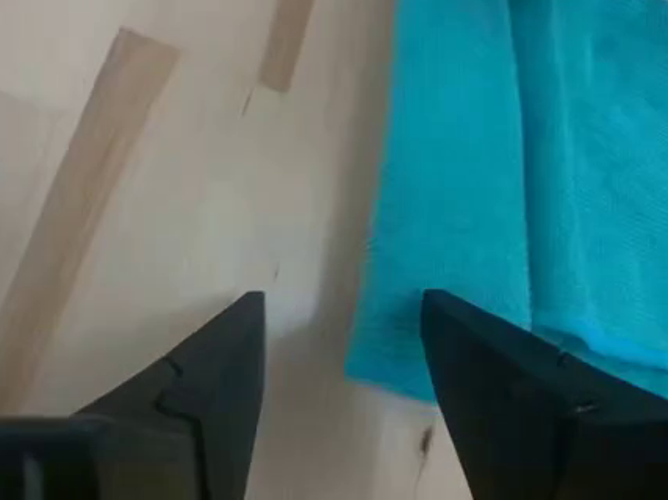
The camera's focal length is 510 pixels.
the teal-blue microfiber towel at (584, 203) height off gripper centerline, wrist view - Up: 0.3 inches
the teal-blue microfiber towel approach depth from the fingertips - 1.8 inches
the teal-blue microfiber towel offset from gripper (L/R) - Right: 3.0 inches
